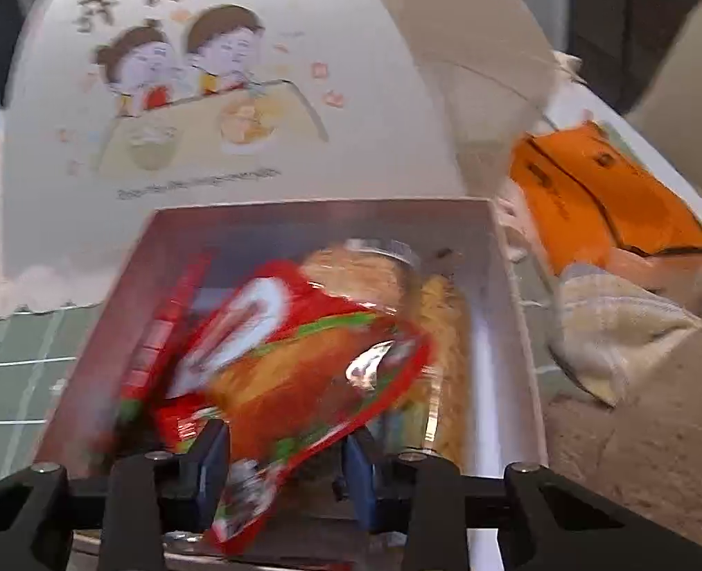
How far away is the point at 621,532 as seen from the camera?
0.063m

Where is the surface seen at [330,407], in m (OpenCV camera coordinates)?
(-0.007, 0.041, 0.170)

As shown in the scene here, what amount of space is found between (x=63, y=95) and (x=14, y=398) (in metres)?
0.222

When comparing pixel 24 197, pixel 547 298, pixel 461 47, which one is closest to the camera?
pixel 547 298

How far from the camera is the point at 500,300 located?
240 mm

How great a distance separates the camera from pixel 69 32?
314mm

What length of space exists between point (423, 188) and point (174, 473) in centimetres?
26.9

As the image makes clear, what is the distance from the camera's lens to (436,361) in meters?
0.238

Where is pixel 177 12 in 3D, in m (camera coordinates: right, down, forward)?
(-0.117, -0.197, 0.316)

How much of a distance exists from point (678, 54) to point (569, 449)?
1190mm

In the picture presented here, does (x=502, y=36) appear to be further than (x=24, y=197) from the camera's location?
Yes

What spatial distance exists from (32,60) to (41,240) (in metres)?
0.145

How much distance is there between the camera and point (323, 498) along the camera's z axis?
19.8 centimetres

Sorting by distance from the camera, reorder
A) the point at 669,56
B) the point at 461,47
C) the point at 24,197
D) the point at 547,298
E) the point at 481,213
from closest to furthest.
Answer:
the point at 481,213 → the point at 547,298 → the point at 24,197 → the point at 461,47 → the point at 669,56

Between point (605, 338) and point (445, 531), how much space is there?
0.443 ft

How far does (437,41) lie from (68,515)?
49.4 centimetres

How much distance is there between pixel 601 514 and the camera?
0.072 metres

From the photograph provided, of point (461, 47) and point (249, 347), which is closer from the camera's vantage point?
point (249, 347)

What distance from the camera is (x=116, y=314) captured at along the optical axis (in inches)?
9.48

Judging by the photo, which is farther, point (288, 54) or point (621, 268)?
point (288, 54)

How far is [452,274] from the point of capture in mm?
283

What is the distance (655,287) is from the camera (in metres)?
0.189

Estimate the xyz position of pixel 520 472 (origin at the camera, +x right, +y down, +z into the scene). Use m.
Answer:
(0.032, 0.034, 0.089)
